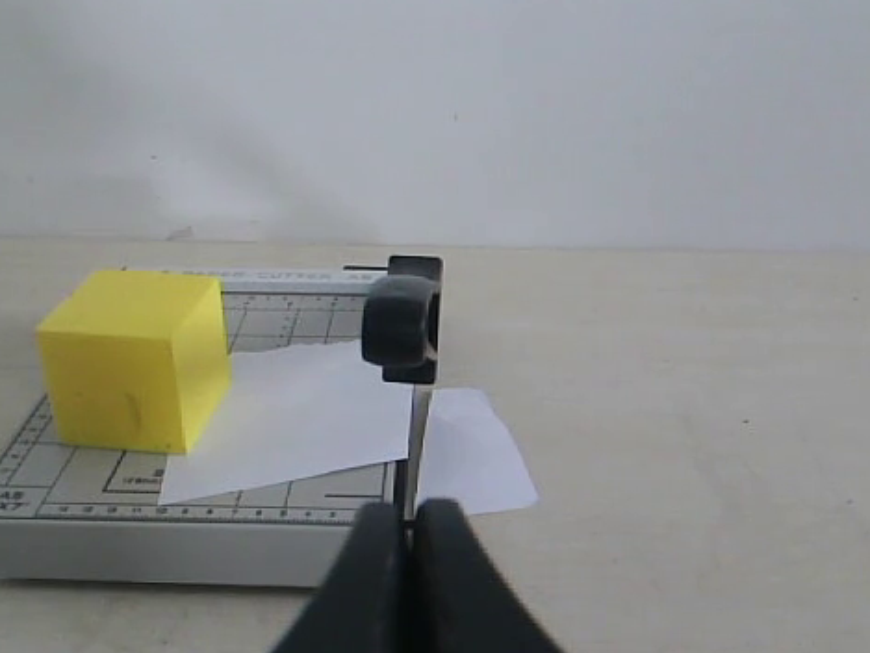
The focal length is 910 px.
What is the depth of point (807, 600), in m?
0.383
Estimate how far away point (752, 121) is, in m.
0.631
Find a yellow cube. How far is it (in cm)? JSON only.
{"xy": [136, 349], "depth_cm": 38.7}
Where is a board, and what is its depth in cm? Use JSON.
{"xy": [56, 509], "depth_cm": 38.1}
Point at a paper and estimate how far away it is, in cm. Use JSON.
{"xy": [308, 410], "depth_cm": 44.1}
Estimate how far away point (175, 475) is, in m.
0.399
